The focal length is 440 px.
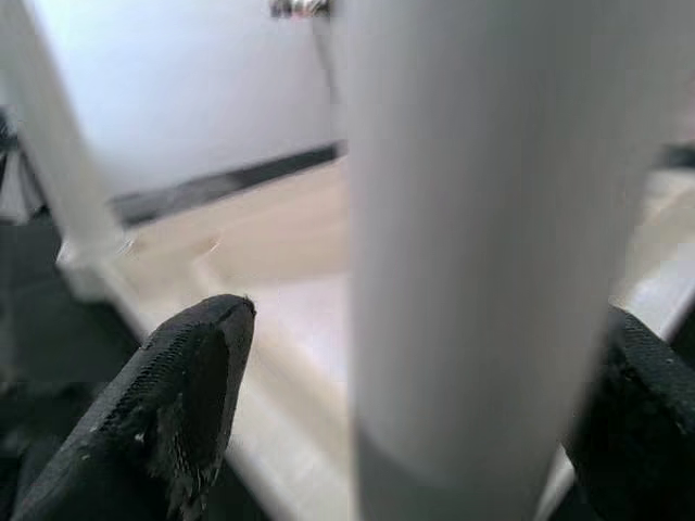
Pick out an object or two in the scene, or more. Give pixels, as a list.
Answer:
- leg (466,239)

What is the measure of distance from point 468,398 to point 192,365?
4.2 centimetres

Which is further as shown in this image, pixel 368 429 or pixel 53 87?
pixel 53 87

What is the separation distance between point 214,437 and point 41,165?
0.360 m

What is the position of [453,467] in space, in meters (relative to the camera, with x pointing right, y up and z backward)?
(0.016, -0.032, -0.067)

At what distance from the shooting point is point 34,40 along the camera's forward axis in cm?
32.5

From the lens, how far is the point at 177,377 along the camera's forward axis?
6.6 cm

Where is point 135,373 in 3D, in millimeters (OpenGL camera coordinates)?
(-31, -18, -65)

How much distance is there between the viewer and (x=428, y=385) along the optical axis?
6.2 centimetres

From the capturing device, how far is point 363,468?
0.254ft

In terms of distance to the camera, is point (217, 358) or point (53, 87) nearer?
point (217, 358)

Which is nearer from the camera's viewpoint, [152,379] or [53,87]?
[152,379]

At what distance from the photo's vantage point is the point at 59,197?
35.7cm

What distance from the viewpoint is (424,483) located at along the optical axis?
68 millimetres

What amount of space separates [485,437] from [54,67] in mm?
409

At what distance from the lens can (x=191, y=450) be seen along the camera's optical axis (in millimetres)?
68

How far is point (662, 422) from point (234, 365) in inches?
2.74

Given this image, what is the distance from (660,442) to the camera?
0.062 metres
